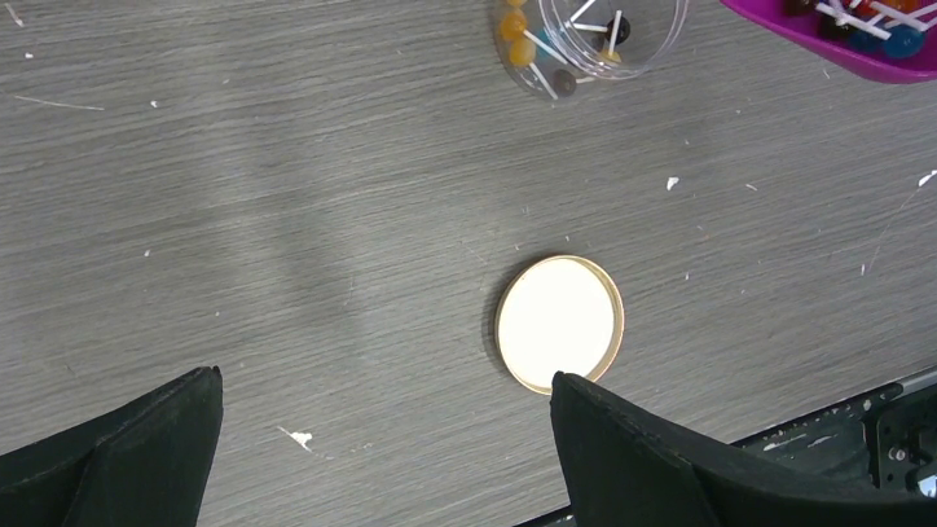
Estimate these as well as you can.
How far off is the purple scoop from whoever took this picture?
22 cm
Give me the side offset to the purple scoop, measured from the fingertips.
right: 21 cm
